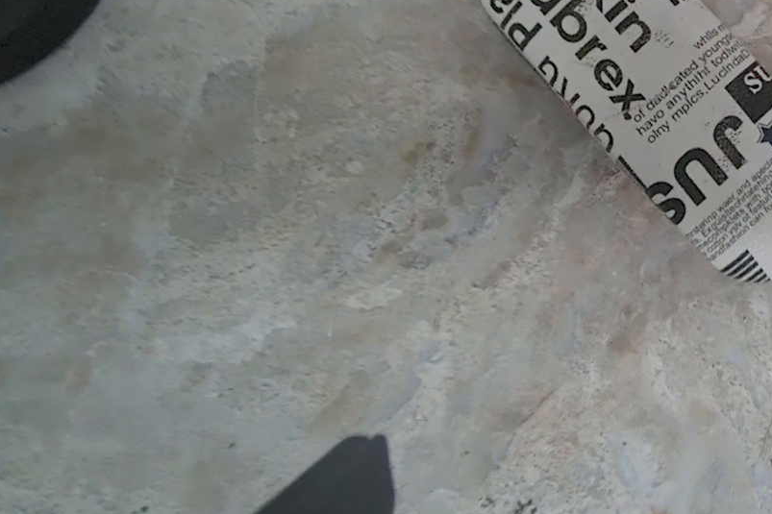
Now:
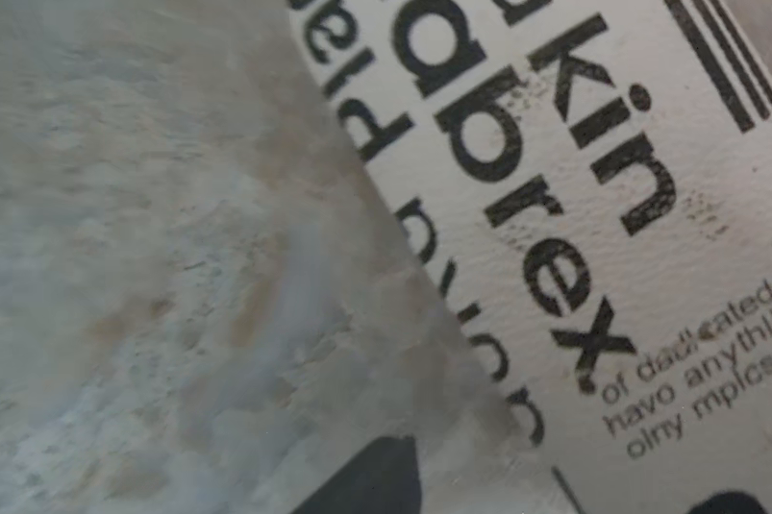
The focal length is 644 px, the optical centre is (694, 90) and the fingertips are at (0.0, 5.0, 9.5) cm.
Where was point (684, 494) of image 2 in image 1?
[674, 153]
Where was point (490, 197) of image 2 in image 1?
[576, 48]
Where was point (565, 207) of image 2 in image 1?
[607, 46]
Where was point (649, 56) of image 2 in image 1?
out of view
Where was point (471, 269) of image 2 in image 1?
[573, 79]
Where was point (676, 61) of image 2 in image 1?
out of view
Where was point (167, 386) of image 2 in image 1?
[439, 179]
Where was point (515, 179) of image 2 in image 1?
[585, 39]
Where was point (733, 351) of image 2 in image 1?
[684, 91]
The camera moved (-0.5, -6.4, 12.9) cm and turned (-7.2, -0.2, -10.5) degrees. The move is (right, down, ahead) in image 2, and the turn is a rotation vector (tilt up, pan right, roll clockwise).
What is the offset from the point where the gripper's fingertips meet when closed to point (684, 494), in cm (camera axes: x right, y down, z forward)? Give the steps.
In image 1: (674, 153)
Lens distortion: small
Corrected for the turn = (674, 153) rotated by (7.2, 0.2, 10.5) degrees = (673, 68)
Disparity in y = 68 − 494 = -426 px
Pixels from centre = 68 − 90 = -22 px
Depth = (focal length × move down − pixels from centre × move ahead) ÷ disparity = (644 × (-6.4) − (-22) × 12.9) ÷ (-426) = (-4121.6 − (-283.8)) ÷ (-426) = -3837.8 ÷ (-426) = 9.0 cm
Right of the camera ≈ -0.1 cm
Down from the camera ≈ 5.3 cm
From the fingertips = (right, down, depth) − fingertips = (-0.1, 5.3, 9.0) − (0.0, 5.0, 9.5) = (-0.1, 0.3, -0.5) cm
Would closing now pinch that exact spot? yes
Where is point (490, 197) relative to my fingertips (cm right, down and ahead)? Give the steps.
In image 1: (576, 48)
Lens distortion: small
Corrected for the turn = (576, 48) rotated by (7.2, 0.2, 10.5) degrees = (593, -55)
Disparity in y = -55 − 197 = -252 px
Pixels from centre = -55 − 90 = -145 px
Depth = (focal length × move down − pixels from centre × move ahead) ÷ disparity = (644 × (-6.4) − (-145) × 12.9) ÷ (-252) = (-4121.6 − (-1870.5)) ÷ (-252) = -2251.1 ÷ (-252) = 8.9 cm
Right of the camera = (x − centre x) × depth ÷ focal length = (490 − 694) × 8.9 ÷ 644 = -2.8 cm
Down from the camera = (y − centre y) × depth ÷ focal length = (197 − 90) × 8.9 ÷ 644 = 1.5 cm
From the fingertips = (right, down, depth) − fingertips = (-2.8, 1.5, 8.9) − (0.0, 5.0, 9.5) = (-2.8, -3.5, -0.6) cm
Would closing now pinch that exact spot? no
